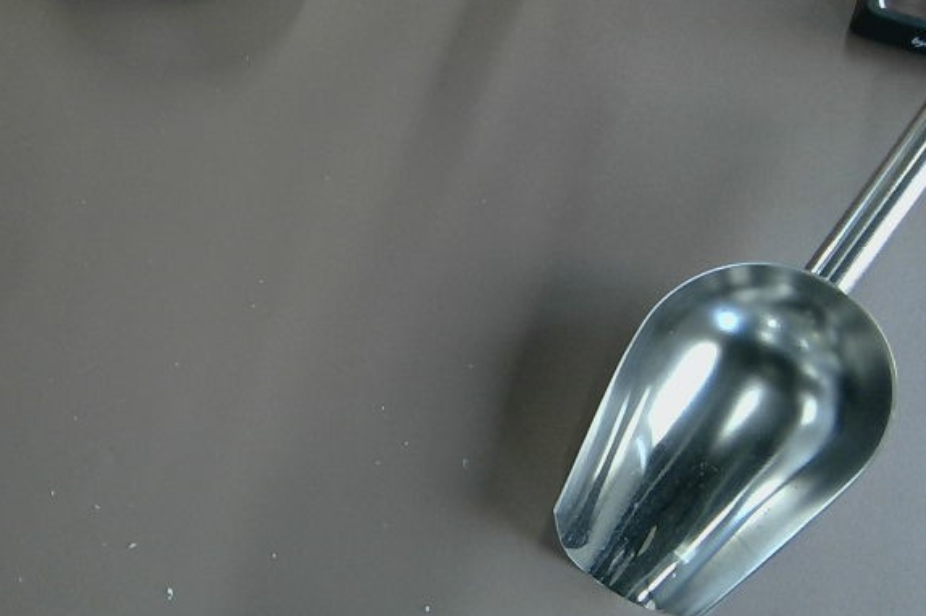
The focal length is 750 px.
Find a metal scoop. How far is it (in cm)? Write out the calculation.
Position in the image: (749, 403)
Endpoints: (698, 276), (866, 464)
Size in pixels = √((866 − 698)² + (464 − 276)²) = 252 px
Actual size ≈ 9.2 cm
Distance = focal length × actual size ÷ size in pixels = 750 × 9.2 ÷ 252 = 27.4 cm
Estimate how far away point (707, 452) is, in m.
0.295
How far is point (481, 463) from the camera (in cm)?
32.4
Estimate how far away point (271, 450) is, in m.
0.333
